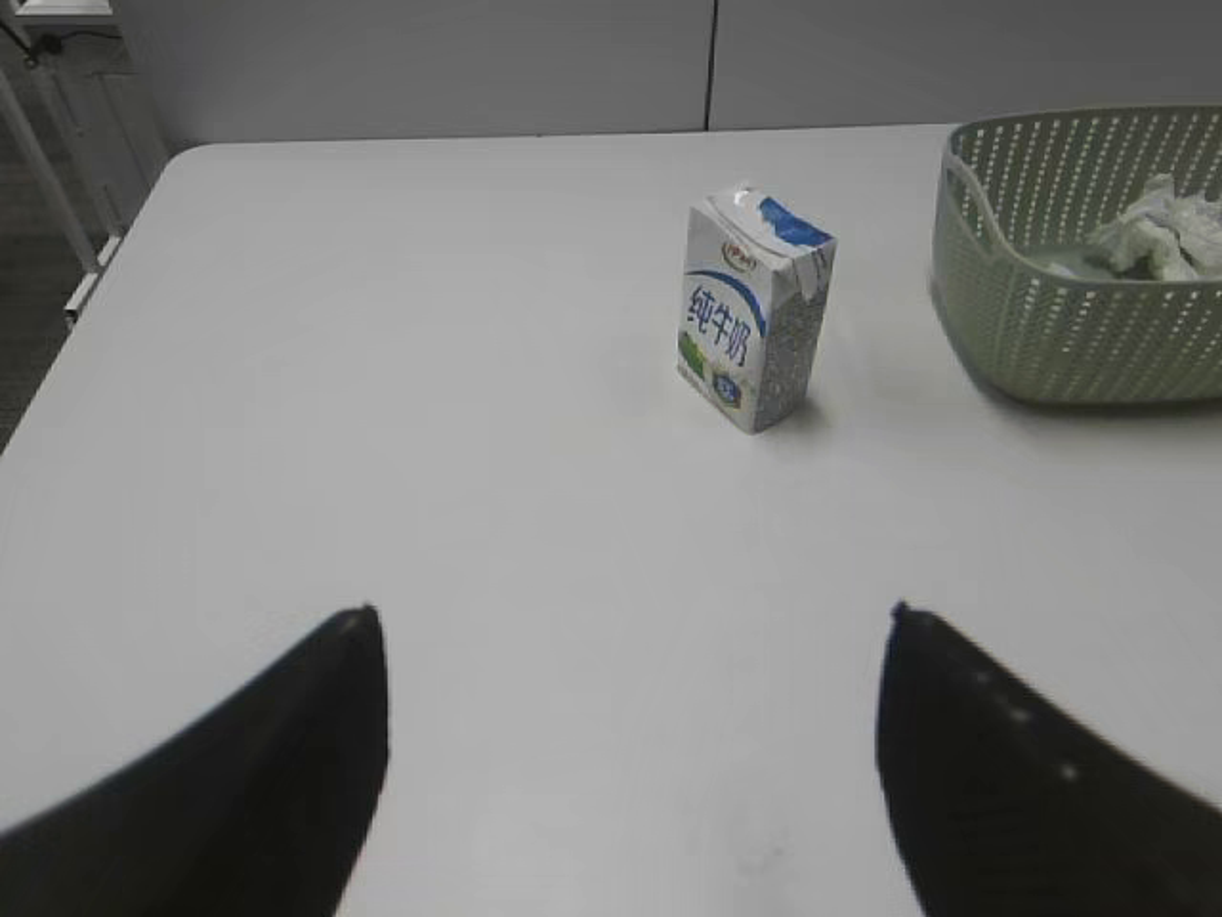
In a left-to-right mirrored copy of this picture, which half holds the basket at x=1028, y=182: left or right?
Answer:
Left.
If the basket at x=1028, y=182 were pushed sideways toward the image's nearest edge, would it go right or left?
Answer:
Right.
